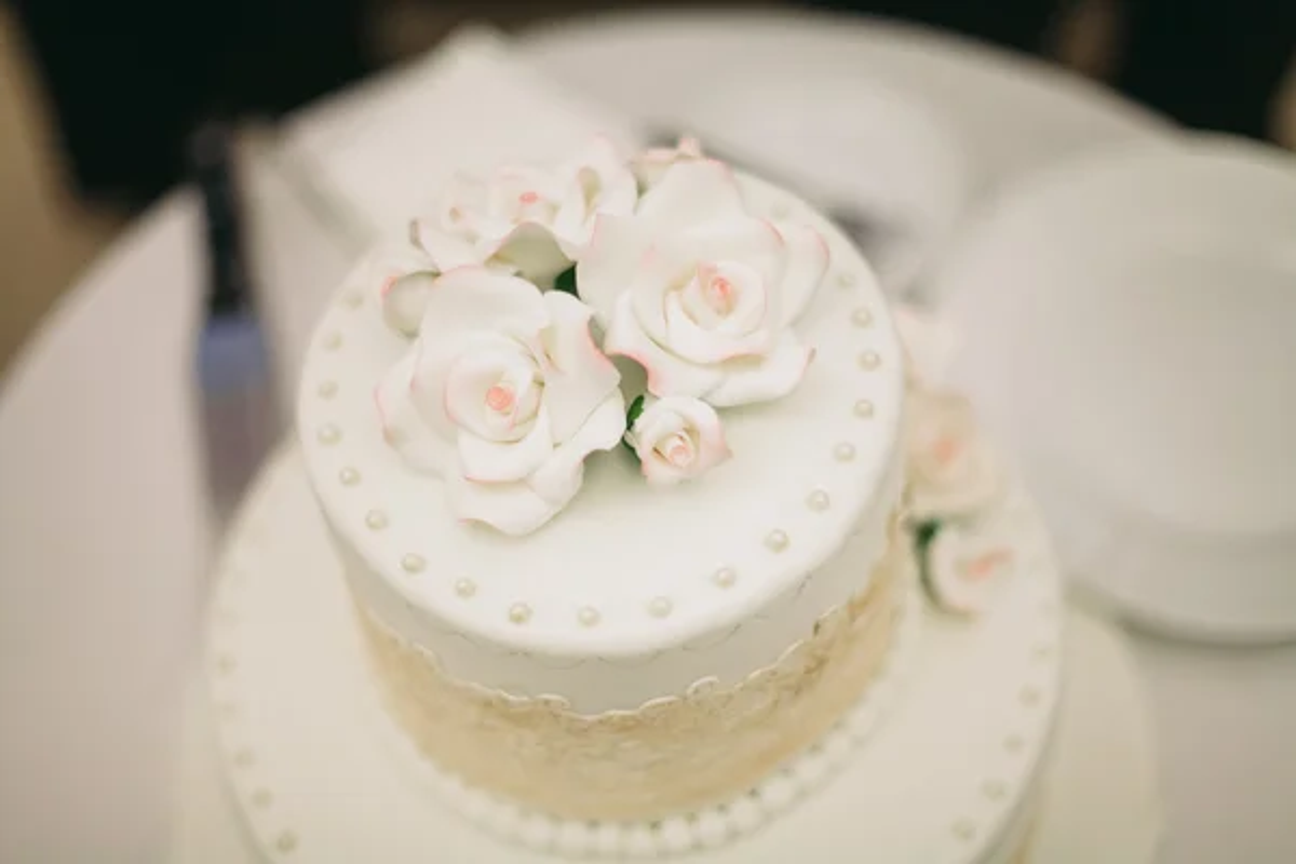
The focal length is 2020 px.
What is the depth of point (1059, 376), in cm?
75.6
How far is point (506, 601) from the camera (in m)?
0.536
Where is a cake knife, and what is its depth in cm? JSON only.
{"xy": [230, 331], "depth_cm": 74.7}
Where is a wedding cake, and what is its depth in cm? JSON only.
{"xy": [649, 504], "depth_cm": 54.7}
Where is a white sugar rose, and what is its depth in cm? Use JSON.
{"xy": [502, 398], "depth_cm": 53.1}
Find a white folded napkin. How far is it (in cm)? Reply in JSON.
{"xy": [394, 169], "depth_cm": 82.4}
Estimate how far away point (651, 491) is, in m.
0.550
